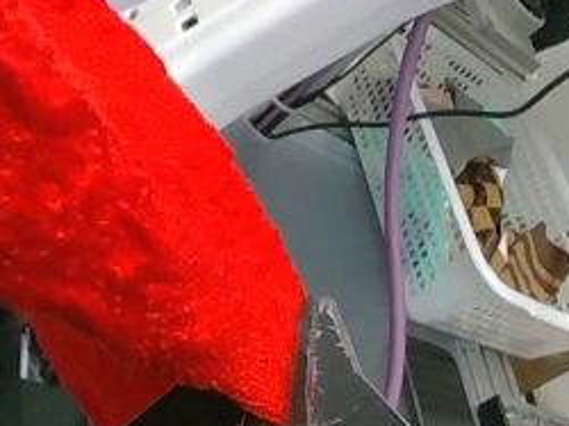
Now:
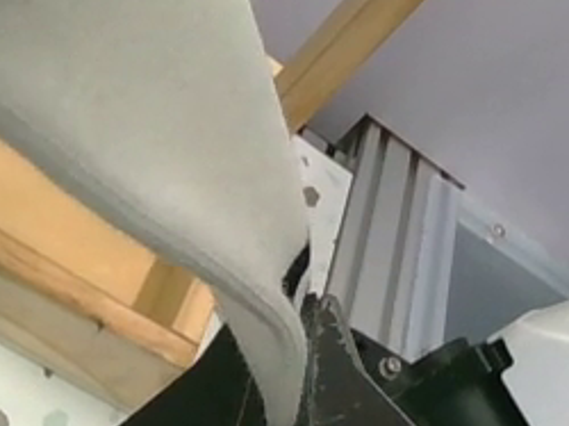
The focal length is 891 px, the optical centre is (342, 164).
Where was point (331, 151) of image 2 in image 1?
out of view
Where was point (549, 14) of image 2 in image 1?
out of view
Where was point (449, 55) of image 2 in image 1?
out of view
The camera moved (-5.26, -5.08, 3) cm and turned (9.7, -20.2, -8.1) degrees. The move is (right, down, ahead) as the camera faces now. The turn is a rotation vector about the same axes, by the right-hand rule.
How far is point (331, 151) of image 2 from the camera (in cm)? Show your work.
Same point in image 1: out of view, so can't triangulate
Depth ~ 66.8 cm
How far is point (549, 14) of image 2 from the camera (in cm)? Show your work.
Same point in image 1: out of view, so can't triangulate
Depth ~ 59.7 cm
